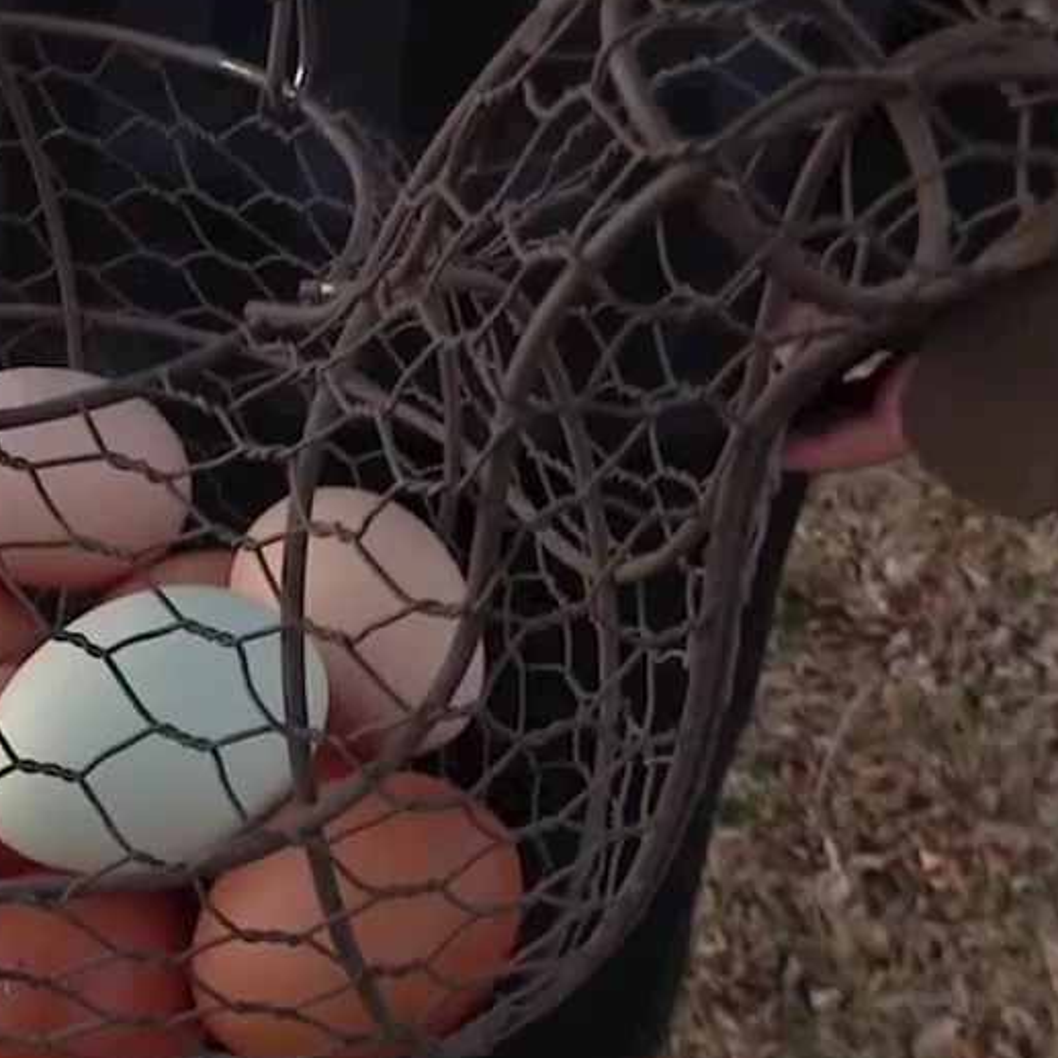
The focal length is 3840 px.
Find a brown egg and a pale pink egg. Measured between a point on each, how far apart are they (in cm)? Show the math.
Brown egg: at (391, 917), depth ≈ 62.6 cm
Pale pink egg: at (371, 610), depth ≈ 64.9 cm
Offset in the image plane ≈ 5.0 cm
Depth offset = 64.9 − 62.6 = 2.3 cm
Distance = √(offset in the image plane² + depth offset²) = √(5.0² + 2.3²) = 5.5 cm
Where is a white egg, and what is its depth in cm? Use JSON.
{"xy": [144, 731], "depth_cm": 58.8}
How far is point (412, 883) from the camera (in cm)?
61.6
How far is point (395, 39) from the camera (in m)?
0.698
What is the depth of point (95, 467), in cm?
67.4
